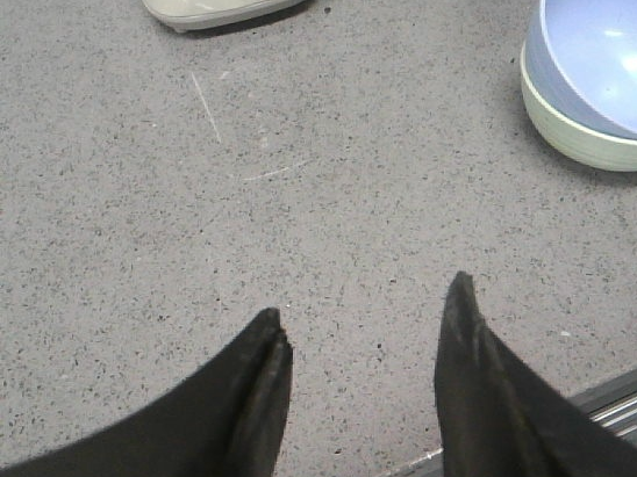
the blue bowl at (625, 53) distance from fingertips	0.366m
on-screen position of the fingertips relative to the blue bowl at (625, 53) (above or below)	below
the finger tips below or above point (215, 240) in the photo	below
